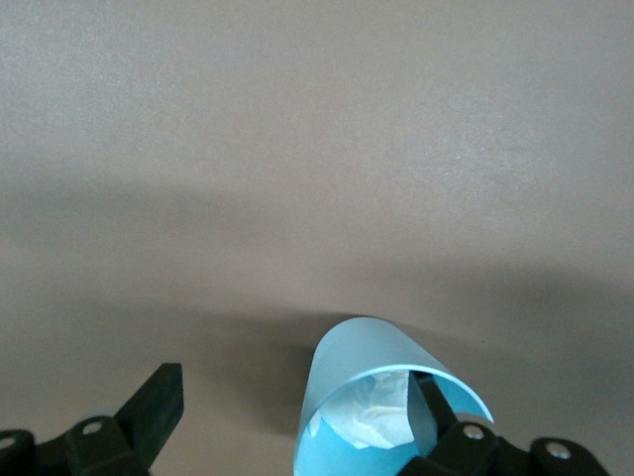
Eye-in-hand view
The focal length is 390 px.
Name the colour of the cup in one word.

Blue

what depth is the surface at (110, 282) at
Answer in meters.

0.207 meters

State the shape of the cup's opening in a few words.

Round

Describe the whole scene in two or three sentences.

A light blue cup with some pale, crumpled-looking material inside sits on a plain greyish-beige surface. Two black gripper fingers reach in from the bottom of the view, and the right one extends into the cup's opening. Soft shadows fall across the surface.

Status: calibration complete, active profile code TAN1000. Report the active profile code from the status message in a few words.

TAN1000

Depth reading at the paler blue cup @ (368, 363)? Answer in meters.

0.146 meters

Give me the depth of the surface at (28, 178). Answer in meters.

0.197 meters

